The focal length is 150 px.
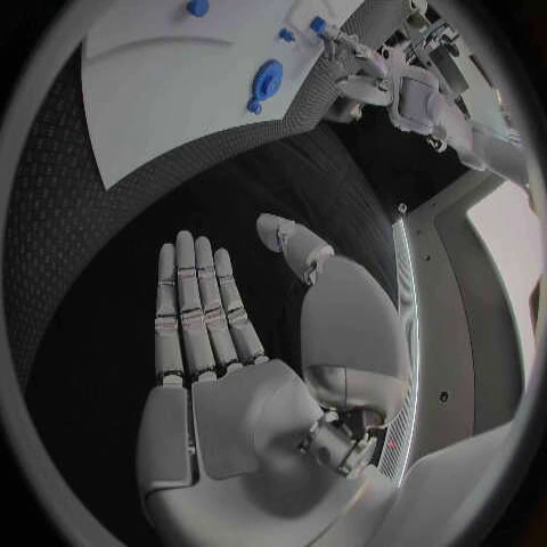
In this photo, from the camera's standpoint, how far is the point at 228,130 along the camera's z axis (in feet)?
0.714

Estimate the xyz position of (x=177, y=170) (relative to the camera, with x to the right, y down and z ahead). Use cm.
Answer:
(-13.9, -12.4, 18.7)

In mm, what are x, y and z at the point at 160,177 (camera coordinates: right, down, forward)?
(-152, -107, 165)

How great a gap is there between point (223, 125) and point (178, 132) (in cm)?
8.8

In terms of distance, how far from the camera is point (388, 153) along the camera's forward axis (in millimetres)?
2198

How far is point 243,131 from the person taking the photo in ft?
0.839

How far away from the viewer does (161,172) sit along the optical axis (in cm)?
16.2

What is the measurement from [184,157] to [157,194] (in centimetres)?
5.9

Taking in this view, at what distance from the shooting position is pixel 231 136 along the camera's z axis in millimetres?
238

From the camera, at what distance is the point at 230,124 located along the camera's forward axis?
208 millimetres

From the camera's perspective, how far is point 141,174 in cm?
13.4

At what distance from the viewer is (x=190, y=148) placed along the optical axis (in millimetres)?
179

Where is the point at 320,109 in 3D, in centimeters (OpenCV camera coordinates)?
(21.9, -55.7, 49.3)

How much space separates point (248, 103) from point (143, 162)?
0.180m

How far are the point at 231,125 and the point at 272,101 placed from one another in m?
0.110

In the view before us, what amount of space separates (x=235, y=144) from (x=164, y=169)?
16.1 cm

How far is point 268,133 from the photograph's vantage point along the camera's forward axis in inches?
13.79
